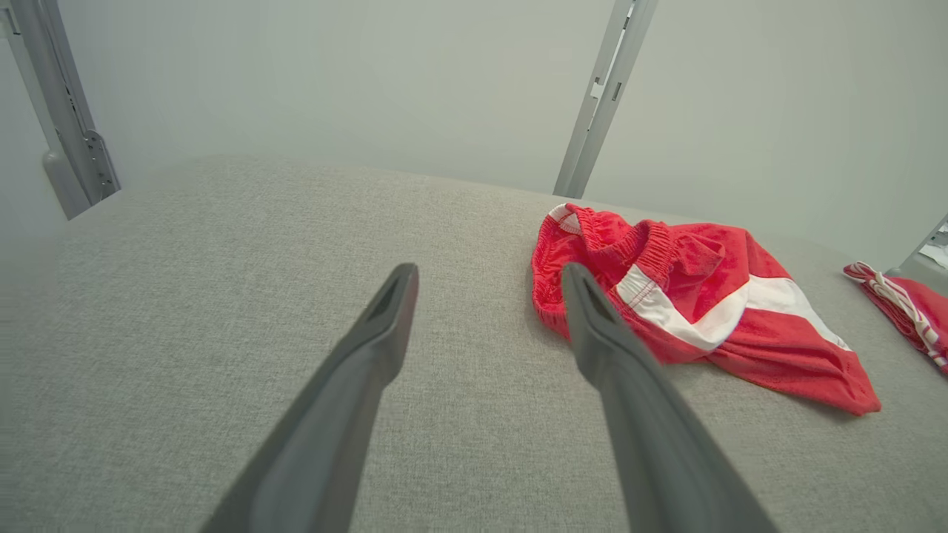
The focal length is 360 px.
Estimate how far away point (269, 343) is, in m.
0.225
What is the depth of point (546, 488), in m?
0.193
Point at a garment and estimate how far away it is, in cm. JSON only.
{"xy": [689, 303], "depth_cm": 25.3}
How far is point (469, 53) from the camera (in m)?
0.662
